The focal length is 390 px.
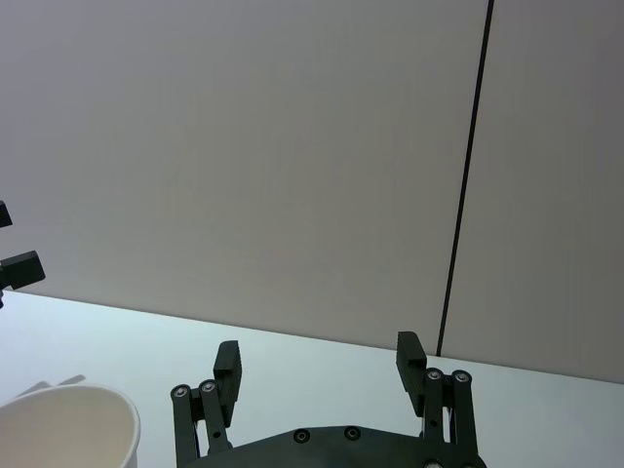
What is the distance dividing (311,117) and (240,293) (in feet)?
0.729

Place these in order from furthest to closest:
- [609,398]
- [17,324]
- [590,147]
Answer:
[17,324] > [609,398] > [590,147]

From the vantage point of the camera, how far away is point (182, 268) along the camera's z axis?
0.470 metres

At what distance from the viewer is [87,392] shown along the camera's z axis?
0.662 feet

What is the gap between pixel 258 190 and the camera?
1.338 ft

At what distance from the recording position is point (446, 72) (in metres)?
0.323

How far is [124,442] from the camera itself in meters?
0.198

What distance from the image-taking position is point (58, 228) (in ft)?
1.645

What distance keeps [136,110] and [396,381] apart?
402mm

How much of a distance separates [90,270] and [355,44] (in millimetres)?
435

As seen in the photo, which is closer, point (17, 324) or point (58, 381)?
point (58, 381)

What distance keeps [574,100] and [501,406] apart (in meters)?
0.286

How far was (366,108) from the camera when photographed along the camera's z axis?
35.0 cm

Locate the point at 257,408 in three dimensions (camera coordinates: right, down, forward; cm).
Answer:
(-5.0, 17.1, 37.5)

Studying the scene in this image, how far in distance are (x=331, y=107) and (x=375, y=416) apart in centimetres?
29.7

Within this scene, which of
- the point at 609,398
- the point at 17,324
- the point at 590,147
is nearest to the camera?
the point at 590,147

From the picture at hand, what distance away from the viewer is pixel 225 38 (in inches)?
14.27

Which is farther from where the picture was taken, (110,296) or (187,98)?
(110,296)

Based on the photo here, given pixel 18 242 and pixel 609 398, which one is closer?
pixel 609 398

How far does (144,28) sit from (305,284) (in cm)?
31.1

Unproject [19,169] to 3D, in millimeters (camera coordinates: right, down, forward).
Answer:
(-367, -83, 483)

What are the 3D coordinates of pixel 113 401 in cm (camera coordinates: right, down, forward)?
(-10.1, 8.6, 19.7)

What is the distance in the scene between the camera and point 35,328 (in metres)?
0.473
